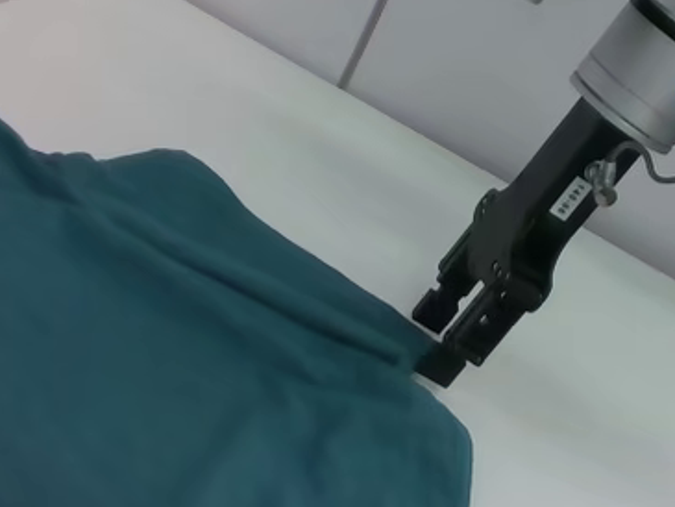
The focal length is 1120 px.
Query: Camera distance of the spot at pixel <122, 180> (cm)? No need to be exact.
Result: It's about 56 centimeters away.
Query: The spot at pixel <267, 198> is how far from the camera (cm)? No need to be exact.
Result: Close to 62 centimeters.
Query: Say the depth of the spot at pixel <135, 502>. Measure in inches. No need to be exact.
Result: 15 inches.
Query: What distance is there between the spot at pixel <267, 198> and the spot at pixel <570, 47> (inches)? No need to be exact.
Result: Looks like 10 inches.
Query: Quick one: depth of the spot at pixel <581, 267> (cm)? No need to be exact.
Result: It's roughly 73 centimeters from the lens.
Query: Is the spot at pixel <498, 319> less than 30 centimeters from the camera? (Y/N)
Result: N.
